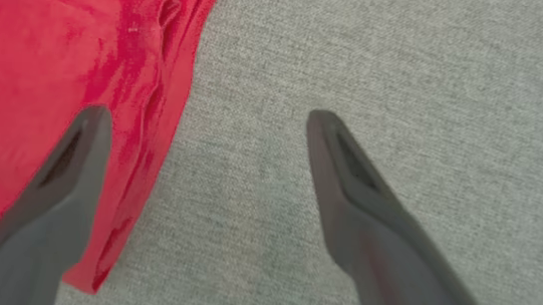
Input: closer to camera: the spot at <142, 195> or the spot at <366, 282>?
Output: The spot at <366, 282>.
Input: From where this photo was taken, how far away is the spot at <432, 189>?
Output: 7.1 in.
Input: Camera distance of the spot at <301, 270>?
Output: 7.1 in.
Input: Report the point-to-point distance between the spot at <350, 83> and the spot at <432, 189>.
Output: 1.8 in.
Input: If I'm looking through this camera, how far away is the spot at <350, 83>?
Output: 6.9 in.
